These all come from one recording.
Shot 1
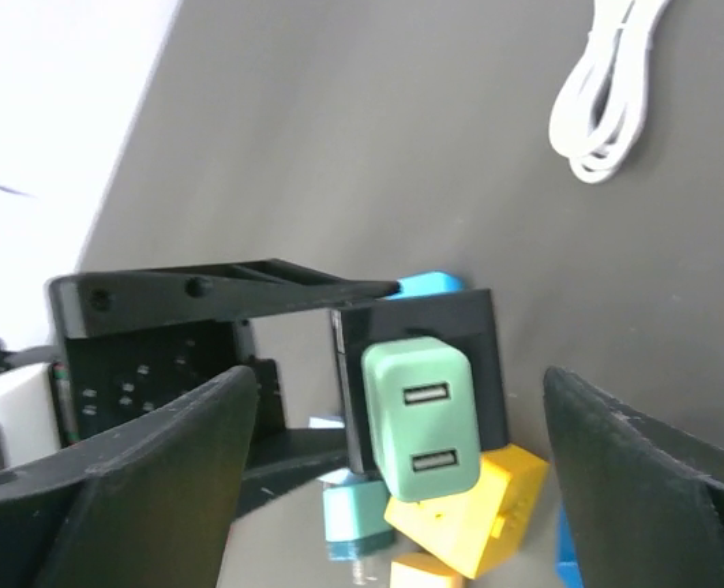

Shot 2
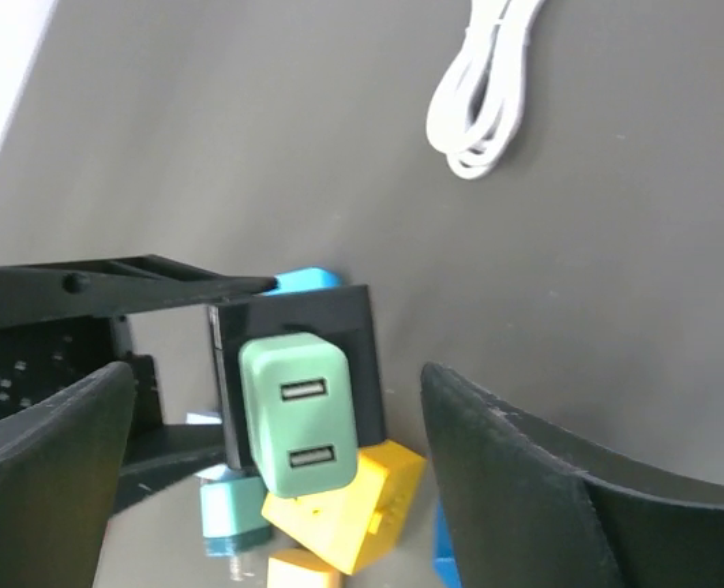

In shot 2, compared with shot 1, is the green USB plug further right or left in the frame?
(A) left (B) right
(A) left
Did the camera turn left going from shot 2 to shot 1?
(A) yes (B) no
(A) yes
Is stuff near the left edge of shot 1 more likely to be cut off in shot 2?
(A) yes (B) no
(A) yes
